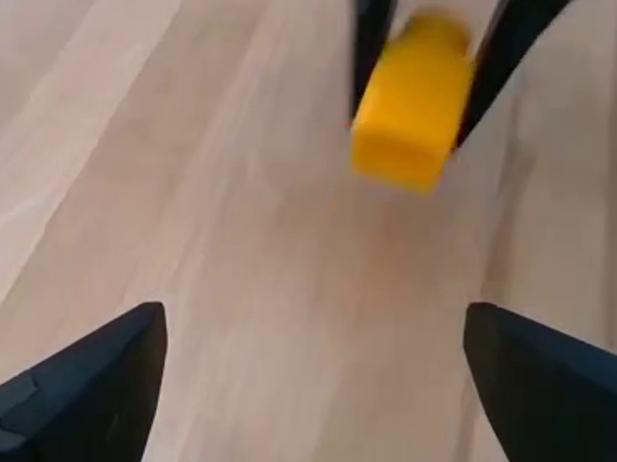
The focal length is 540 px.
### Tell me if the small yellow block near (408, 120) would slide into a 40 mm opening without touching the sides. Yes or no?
yes

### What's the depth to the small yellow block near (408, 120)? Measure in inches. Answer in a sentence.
Measured from the camera, the small yellow block near (408, 120) is 6.6 in away.

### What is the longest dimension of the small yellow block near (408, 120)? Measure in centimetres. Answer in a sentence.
The span of the small yellow block near (408, 120) along its longest direction is 5.5 cm.

